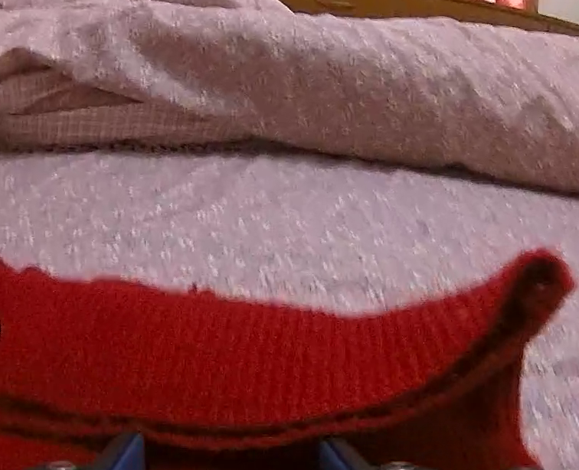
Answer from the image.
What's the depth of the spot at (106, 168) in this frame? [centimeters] approximately 55.4 centimeters
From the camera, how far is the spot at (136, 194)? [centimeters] approximately 48.8 centimeters
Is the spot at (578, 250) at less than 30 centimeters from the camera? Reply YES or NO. NO
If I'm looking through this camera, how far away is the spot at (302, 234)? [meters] approximately 0.437 meters
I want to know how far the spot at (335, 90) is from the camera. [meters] approximately 0.583 meters
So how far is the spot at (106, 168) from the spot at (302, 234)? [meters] approximately 0.237 meters
